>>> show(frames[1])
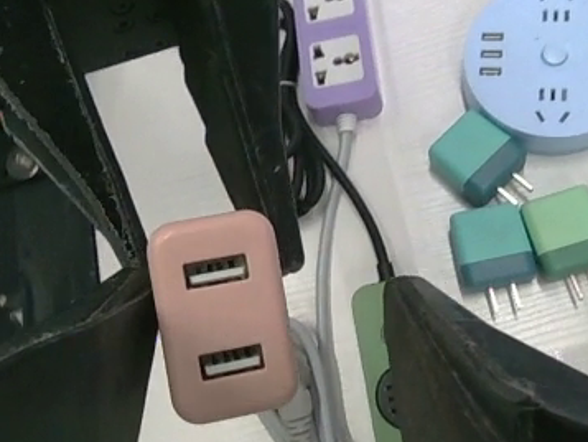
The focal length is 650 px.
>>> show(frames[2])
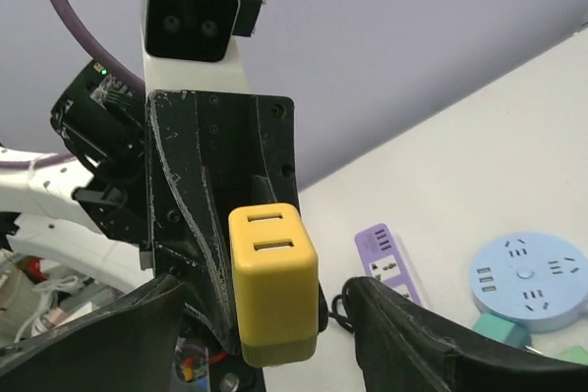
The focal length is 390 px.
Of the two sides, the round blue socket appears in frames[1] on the right.
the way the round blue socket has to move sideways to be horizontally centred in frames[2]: left.
